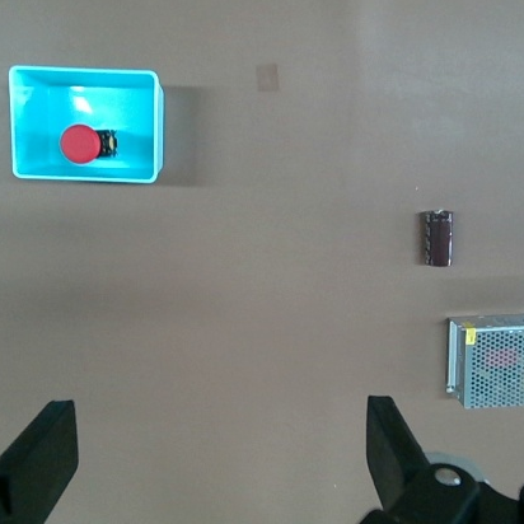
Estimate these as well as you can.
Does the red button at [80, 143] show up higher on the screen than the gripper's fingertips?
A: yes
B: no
A
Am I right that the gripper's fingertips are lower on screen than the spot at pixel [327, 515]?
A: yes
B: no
B
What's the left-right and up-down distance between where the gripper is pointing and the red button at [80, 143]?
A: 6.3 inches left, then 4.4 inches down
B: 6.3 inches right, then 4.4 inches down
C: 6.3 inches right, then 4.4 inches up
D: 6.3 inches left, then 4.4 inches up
D
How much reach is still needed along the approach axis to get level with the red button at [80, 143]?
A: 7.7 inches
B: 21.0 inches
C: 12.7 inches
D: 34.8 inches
C
